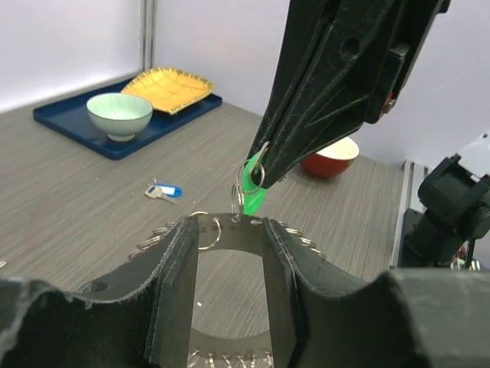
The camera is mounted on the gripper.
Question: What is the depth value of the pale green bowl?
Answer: 58.8 cm.

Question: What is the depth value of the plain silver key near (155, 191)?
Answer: 49.7 cm.

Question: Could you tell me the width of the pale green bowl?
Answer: 9.7 cm.

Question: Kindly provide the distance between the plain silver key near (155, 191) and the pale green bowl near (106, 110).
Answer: 20.2 cm.

